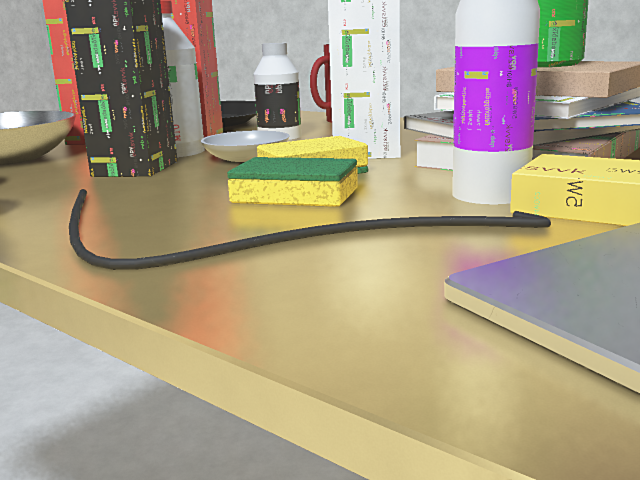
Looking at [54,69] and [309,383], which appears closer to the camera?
[309,383]

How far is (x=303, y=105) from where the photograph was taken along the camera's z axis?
3441mm

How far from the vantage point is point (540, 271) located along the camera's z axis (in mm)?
349

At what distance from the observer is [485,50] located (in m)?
0.486

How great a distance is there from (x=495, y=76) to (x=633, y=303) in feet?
0.765

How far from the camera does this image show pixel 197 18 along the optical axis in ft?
2.578

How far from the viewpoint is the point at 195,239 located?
46.5 cm

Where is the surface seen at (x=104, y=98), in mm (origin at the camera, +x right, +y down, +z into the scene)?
(-203, -133, 646)

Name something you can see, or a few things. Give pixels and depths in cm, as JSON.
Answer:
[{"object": "bottle", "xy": [277, 92], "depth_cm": 81.3}]

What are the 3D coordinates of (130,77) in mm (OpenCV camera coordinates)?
(-175, -150, 635)

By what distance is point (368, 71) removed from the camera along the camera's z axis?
67.3 centimetres

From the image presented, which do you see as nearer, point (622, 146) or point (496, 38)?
point (496, 38)

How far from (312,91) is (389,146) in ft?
0.837

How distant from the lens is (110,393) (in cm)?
164.3

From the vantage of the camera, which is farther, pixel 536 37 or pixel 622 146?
pixel 622 146

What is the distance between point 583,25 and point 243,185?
1.171 ft

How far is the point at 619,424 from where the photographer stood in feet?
0.785

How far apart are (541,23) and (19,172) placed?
536mm
